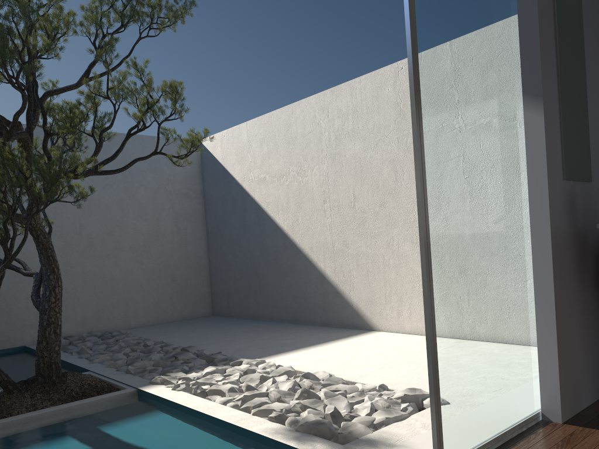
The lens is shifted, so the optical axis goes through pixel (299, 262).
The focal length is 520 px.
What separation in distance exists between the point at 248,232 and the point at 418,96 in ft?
17.7

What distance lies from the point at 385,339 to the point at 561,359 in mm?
2603

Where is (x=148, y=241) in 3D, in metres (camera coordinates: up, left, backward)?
(0.30, 2.19, -7.49)

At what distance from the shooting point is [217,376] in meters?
4.00

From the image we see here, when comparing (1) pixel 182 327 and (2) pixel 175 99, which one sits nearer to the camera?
(2) pixel 175 99

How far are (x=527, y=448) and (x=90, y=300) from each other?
601 cm

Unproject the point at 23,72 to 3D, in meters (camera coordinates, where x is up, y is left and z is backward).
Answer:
(1.01, 1.47, -2.76)

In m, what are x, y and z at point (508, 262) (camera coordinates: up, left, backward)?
(0.00, -1.01, -2.49)

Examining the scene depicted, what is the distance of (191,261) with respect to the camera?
7.95 m

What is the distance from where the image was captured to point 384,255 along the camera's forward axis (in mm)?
5489

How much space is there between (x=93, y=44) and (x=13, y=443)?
8.68 feet

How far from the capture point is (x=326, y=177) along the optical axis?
605 cm

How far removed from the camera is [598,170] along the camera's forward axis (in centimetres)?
297

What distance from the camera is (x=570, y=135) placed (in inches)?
106

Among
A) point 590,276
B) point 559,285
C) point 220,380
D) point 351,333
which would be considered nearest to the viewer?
point 559,285

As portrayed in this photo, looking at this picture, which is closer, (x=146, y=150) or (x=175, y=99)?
(x=175, y=99)

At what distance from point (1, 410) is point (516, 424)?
328 centimetres

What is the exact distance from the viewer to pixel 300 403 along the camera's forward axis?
10.1ft

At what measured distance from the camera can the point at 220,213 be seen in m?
7.80

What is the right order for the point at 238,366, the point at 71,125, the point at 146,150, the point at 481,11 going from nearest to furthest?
the point at 481,11 → the point at 71,125 → the point at 238,366 → the point at 146,150

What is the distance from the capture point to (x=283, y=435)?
8.80ft

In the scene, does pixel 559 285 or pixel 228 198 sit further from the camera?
pixel 228 198

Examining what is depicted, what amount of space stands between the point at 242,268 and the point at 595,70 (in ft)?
17.3
